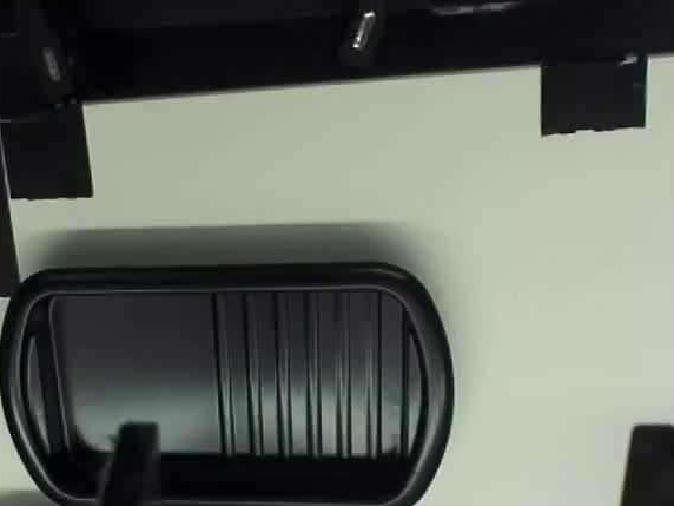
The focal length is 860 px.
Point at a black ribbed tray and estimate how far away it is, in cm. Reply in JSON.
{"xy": [283, 367], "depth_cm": 50.6}
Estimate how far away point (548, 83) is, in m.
0.439
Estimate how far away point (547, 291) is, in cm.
47.3
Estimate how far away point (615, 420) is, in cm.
49.1
